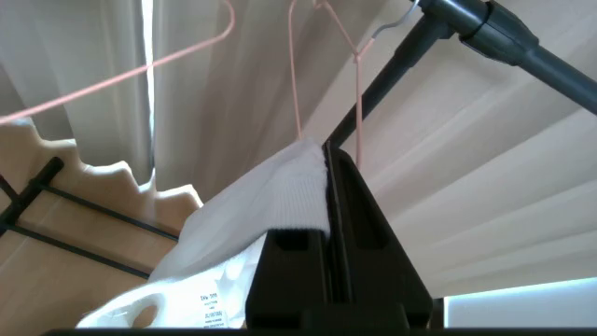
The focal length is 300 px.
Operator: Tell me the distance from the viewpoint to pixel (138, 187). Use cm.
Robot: ~114.7 centimetres
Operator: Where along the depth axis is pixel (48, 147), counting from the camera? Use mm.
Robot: ~1082 millimetres
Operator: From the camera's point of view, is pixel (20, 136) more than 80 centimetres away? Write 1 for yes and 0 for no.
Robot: 1
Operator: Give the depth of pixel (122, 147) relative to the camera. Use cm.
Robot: ~106.2 centimetres
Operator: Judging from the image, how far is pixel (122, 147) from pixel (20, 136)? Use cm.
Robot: ~36.9 centimetres
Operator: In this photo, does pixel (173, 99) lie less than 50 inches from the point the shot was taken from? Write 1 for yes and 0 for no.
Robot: 1
